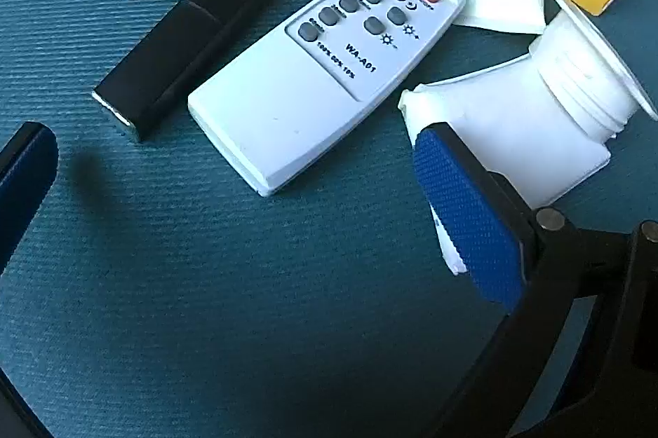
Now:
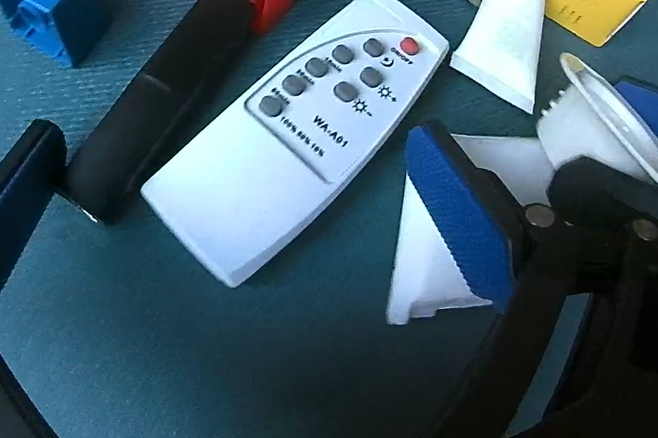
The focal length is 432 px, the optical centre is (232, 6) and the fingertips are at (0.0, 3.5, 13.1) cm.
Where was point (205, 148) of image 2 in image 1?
[248, 64]
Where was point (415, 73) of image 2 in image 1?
[436, 18]
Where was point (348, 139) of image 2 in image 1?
[377, 66]
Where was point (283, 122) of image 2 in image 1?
[319, 47]
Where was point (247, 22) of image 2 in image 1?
out of view
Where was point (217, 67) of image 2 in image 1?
[254, 3]
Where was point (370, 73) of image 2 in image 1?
[395, 12]
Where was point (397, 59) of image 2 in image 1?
[420, 5]
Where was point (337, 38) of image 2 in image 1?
out of view
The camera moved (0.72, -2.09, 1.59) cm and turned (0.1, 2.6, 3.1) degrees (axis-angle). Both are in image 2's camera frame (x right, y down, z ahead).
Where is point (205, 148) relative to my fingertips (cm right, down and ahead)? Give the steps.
Match in image 1: (248, 64)
Lens distortion: small
With the camera's turn undone = (248, 64) rotated by (-0.1, -2.6, -3.1) degrees = (232, 64)
Disparity in y = 64 - 148 = -84 px
Pixels from centre = 64 - 6 = 58 px
Depth = (focal length × move down - pixels from centre × move ahead) / disparity = (432 × (-2.09) - 58 × 1.59) / (-84) = (-902.88 - 92.22) / (-84) = -995.1 / (-84) = 11.8 cm
Right of the camera ≈ -0.8 cm
Down from the camera ≈ 4.1 cm
Offset = (right, down, depth) - fingertips = (-0.8, 4.1, 11.8) - (0.0, 3.5, 13.1) = (-0.8, 0.6, -1.3) cm
Between the fingers? yes
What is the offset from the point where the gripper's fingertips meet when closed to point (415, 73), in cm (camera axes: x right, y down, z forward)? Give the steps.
Match in image 1: (436, 18)
Lens distortion: too large to triangulate
Depth by eye ≈ 12.9 cm
Right of the camera ≈ 5.9 cm
Down from the camera ≈ 2.2 cm
Offset = (right, down, depth) - fingertips = (5.9, 2.2, 12.9) - (0.0, 3.5, 13.1) = (5.9, -1.3, -0.2) cm
Between the fingers? no
